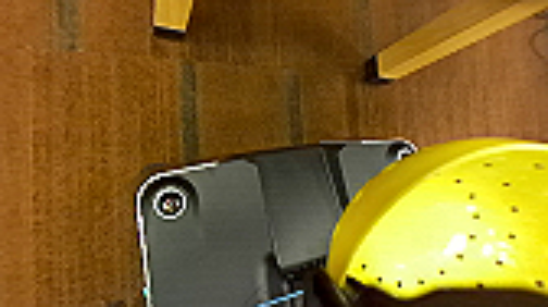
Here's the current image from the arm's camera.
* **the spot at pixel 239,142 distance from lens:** 0.869 m.
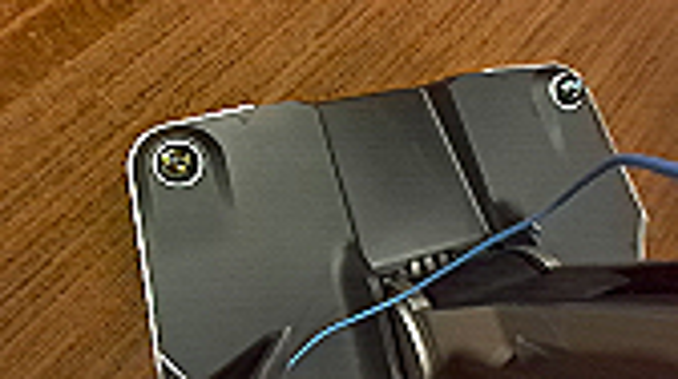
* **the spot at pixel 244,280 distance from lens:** 0.390 m.
